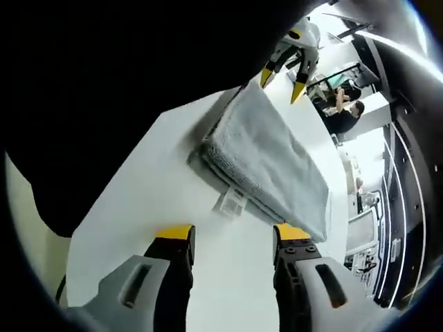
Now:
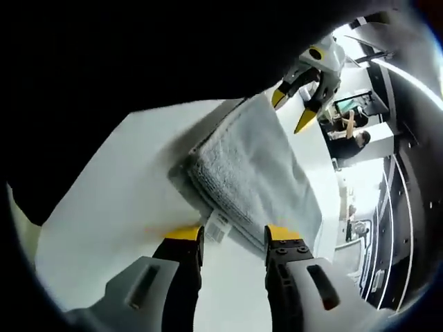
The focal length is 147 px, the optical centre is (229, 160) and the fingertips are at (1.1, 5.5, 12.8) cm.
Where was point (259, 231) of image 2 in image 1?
[271, 200]
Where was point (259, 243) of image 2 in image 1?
[272, 213]
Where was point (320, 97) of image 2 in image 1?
[305, 70]
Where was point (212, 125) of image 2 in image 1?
[217, 114]
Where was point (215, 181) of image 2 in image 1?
[228, 159]
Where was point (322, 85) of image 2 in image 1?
[304, 60]
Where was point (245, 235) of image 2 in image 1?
[259, 206]
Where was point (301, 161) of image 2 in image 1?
[299, 138]
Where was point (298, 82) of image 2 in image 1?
[282, 60]
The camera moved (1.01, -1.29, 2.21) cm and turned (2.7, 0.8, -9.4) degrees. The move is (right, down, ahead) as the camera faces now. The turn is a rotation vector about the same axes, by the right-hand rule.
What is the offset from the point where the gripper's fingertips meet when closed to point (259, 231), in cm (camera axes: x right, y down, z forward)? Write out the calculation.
In image 1: (271, 200)
Lens distortion: too large to triangulate
Depth by eye ≈ 15.4 cm
Right of the camera ≈ 3.4 cm
Down from the camera ≈ 8.2 cm
Offset = (right, down, depth) - fingertips = (3.4, 8.2, 15.4) - (1.1, 5.5, 12.8) = (2.3, 2.7, 2.6) cm
If I closed now, would that point be between the fingertips? no
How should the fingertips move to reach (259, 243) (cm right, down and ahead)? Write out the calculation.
In image 1: (272, 213)
Lens distortion: too large to triangulate
Depth by eye ≈ 16.2 cm
Right of the camera ≈ 3.8 cm
Down from the camera ≈ 10.5 cm
Offset = (right, down, depth) - fingertips = (3.8, 10.5, 16.2) - (1.1, 5.5, 12.8) = (2.7, 5.0, 3.4) cm
If I closed now, would that point be between the fingertips? no
